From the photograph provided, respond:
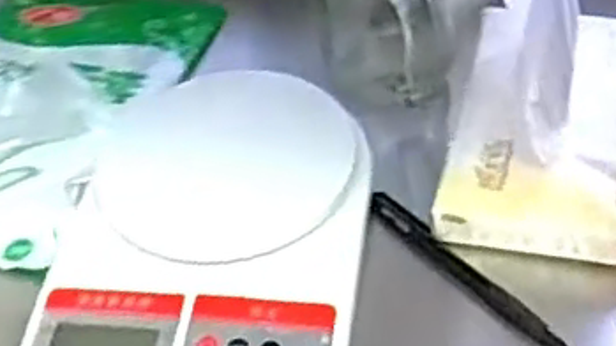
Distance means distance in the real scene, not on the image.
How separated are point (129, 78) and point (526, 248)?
0.883ft

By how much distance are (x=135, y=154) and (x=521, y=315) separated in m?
0.23

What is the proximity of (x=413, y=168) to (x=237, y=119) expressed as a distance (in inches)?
4.40

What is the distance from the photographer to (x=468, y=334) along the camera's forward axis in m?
0.58

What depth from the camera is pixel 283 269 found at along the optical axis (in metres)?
0.49

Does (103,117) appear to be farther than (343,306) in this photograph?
Yes

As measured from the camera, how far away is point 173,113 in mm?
589

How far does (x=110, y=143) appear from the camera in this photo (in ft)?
1.90

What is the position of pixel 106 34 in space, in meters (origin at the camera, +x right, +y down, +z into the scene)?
(-0.132, -0.091, 0.663)

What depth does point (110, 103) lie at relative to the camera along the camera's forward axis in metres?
0.61

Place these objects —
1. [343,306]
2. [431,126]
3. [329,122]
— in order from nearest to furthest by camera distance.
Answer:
1. [343,306]
2. [329,122]
3. [431,126]

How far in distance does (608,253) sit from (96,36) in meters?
0.36

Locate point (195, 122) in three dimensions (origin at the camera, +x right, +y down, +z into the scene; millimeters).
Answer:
(-65, -29, 581)

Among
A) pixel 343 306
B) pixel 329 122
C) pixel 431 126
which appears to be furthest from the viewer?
pixel 431 126

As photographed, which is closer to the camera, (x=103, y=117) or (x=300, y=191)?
(x=300, y=191)

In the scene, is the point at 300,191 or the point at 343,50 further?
the point at 343,50

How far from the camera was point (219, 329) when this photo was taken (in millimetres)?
475

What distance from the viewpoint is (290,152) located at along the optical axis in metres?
0.55

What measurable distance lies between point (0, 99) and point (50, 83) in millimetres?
31

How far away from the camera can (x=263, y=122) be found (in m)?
0.57

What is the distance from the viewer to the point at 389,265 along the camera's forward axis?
0.61 meters

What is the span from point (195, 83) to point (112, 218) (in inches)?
4.42

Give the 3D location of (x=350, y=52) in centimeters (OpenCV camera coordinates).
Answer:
(2.5, -7.3, 59.9)
